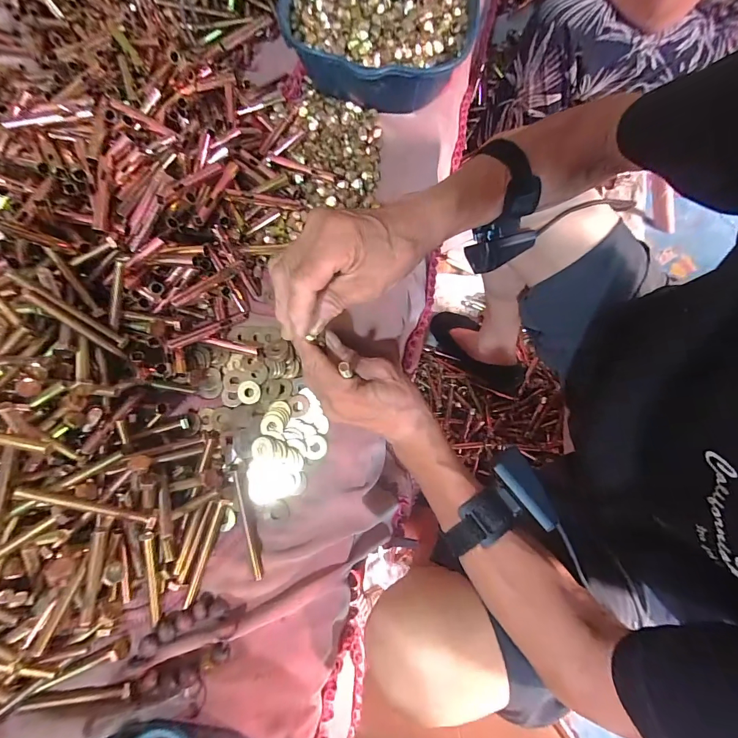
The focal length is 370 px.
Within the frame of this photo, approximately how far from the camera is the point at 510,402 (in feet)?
2.56

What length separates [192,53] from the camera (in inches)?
18.14

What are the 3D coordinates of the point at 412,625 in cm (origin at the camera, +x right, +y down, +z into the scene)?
(3.6, 20.8, 30.1)

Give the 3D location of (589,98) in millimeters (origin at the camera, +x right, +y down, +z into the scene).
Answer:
(401, -492, 674)

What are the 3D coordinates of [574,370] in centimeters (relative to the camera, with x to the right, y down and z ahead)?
(24.7, 0.2, 44.5)

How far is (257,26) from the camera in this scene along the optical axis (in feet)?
1.68

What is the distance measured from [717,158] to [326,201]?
359 mm

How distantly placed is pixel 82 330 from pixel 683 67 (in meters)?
0.95

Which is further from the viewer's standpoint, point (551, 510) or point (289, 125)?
point (289, 125)

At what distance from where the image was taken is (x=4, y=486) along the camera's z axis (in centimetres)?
30.4

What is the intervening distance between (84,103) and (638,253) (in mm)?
627

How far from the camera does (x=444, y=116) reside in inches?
19.76

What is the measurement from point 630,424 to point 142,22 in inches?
29.93

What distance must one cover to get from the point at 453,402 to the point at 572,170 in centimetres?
51.4

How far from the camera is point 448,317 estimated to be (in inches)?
34.38

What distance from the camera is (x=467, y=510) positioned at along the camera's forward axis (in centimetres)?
30.9

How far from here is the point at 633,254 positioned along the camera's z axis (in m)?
0.42

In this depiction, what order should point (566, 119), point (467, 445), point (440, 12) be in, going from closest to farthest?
point (566, 119), point (440, 12), point (467, 445)

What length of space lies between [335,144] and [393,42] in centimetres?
12.6

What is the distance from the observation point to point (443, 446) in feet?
1.08

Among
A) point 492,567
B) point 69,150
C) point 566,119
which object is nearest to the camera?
point 492,567

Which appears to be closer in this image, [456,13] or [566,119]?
[566,119]

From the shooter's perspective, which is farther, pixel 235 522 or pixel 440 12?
pixel 440 12
